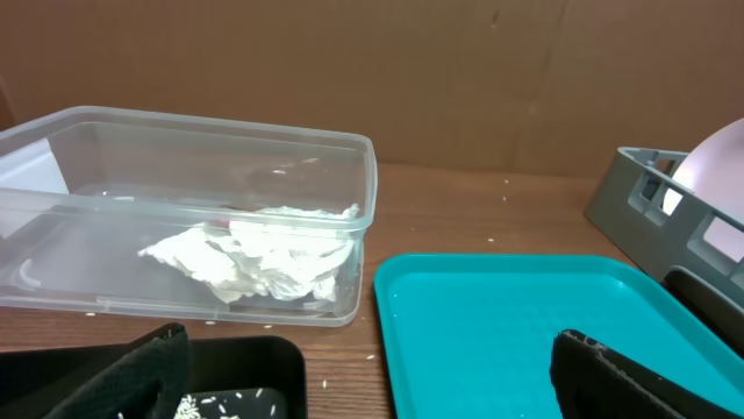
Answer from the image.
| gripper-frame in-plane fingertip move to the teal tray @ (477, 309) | right by 96 millimeters / down by 163 millimeters |
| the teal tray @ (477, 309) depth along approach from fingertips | 202 millimeters |
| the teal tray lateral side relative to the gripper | right |
